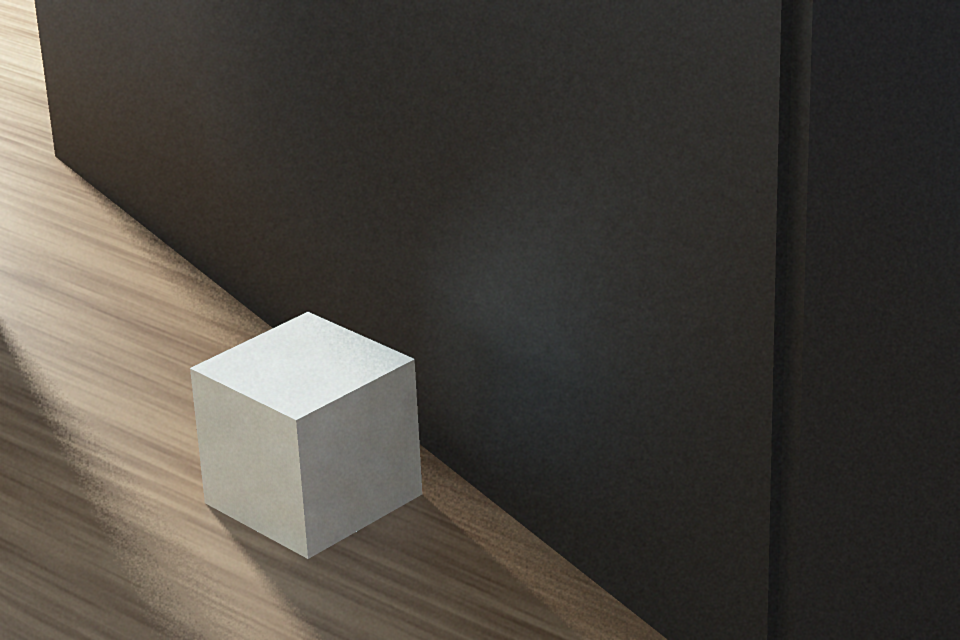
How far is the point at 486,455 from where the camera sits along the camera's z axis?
739 millimetres

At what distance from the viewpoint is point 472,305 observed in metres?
0.72

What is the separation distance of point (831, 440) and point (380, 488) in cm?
18.0

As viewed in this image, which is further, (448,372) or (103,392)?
(103,392)

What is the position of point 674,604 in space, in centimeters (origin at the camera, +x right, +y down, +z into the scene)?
(5.5, 8.1, 66.5)

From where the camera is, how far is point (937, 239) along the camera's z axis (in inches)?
23.44

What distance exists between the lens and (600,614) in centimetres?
68.7

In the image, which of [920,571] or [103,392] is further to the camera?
[103,392]

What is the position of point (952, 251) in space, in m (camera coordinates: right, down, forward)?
(0.121, -0.018, 0.600)

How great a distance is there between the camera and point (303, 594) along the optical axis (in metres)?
0.70

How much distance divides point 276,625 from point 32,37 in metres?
0.52

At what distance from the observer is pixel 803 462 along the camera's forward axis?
0.60 meters

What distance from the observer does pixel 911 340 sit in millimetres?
605

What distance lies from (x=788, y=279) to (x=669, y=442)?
8.0cm

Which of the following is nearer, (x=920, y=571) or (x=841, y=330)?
(x=841, y=330)

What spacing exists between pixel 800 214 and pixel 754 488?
0.273ft

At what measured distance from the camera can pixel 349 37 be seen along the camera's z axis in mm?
737
